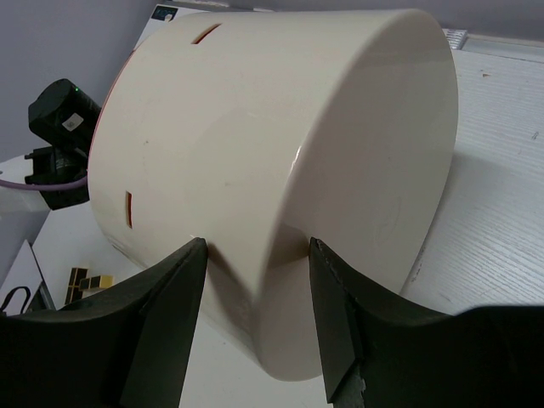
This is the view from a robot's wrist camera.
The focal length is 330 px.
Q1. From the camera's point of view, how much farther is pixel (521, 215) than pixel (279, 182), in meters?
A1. In this image, pixel (521, 215) is behind pixel (279, 182) by roughly 0.159 m.

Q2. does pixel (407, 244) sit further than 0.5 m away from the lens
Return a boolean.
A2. false

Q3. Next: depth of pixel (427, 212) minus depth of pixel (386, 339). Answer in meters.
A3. From the viewpoint, pixel (427, 212) is farther than pixel (386, 339) by approximately 0.226 m.

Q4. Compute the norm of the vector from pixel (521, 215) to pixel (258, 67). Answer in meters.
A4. As the crow flies, pixel (521, 215) to pixel (258, 67) is 0.269 m.

